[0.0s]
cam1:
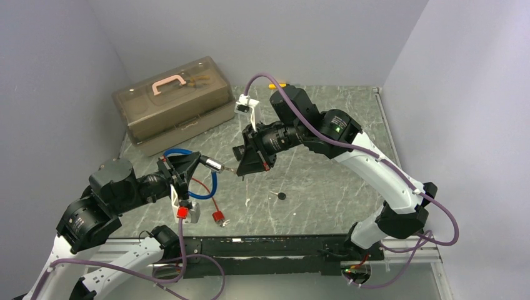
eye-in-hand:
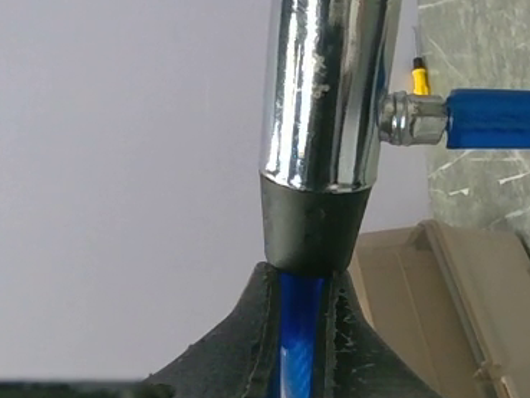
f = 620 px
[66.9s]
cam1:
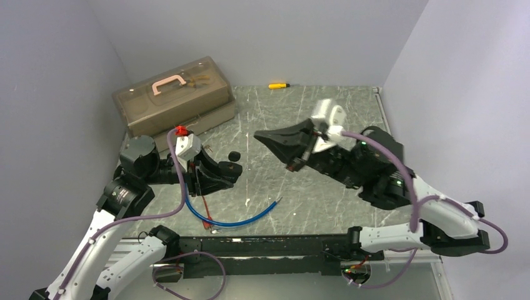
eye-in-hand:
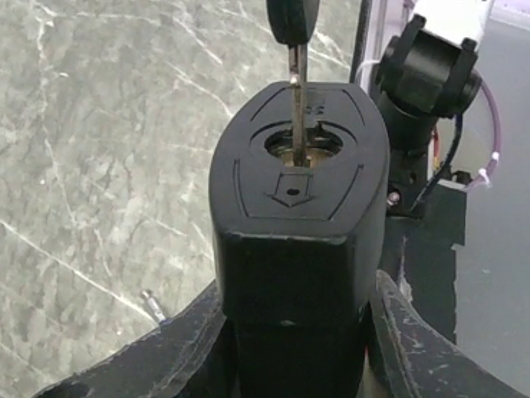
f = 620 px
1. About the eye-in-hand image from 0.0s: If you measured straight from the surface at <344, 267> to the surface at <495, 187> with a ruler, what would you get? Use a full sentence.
The segment joining the surface at <344, 267> and the surface at <495, 187> has a length of 610 millimetres.
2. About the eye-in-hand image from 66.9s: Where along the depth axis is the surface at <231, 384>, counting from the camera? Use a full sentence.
The surface at <231, 384> sits 100 millimetres from the camera.
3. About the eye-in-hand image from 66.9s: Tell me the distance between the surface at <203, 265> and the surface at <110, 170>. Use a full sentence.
The estimated distance from the surface at <110, 170> to the surface at <203, 265> is 126 millimetres.
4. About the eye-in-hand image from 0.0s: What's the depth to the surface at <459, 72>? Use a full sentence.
The estimated depth of the surface at <459, 72> from the camera is 760 millimetres.
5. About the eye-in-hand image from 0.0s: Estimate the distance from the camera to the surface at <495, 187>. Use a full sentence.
The camera depth at the surface at <495, 187> is 686 millimetres.
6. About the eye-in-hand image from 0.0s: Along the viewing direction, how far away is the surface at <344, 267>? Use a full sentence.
The surface at <344, 267> is at a depth of 128 millimetres.
